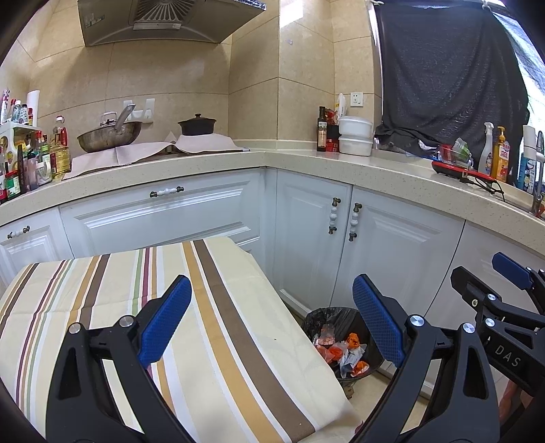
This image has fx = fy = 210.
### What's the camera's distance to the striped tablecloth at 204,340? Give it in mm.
263 millimetres

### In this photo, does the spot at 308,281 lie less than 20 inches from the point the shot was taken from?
no

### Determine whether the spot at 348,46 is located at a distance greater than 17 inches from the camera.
yes

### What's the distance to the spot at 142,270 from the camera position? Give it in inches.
16.1 inches

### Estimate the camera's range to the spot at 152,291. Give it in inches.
13.8 inches

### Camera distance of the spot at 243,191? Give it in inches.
32.7 inches

